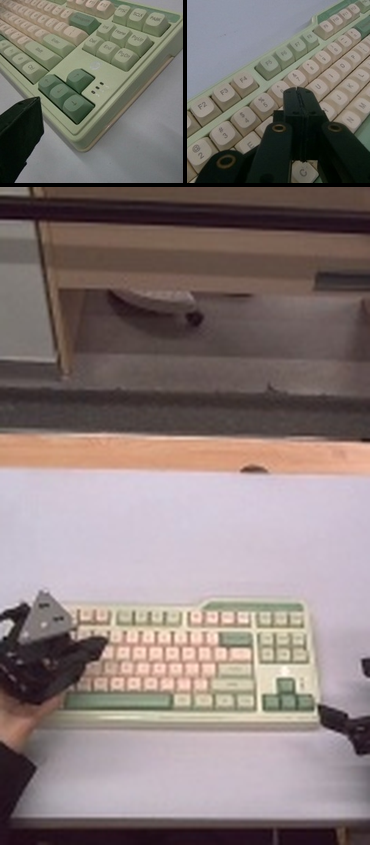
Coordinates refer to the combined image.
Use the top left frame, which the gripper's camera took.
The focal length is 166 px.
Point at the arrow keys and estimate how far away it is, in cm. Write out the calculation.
Pixel: (65, 91)
Endpoints: (53, 102), (68, 87)
Apparent span = sqrt((68 - 53)^2 + (102 - 87)^2) = 21 px
Actual span ≈ 1.7 cm
Distance = focal length * actual span / apparent span = 166 * 1.7 / 21 = 13.4 cm
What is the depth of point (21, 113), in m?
0.07
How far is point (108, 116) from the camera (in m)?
0.13
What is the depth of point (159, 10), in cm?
16.6
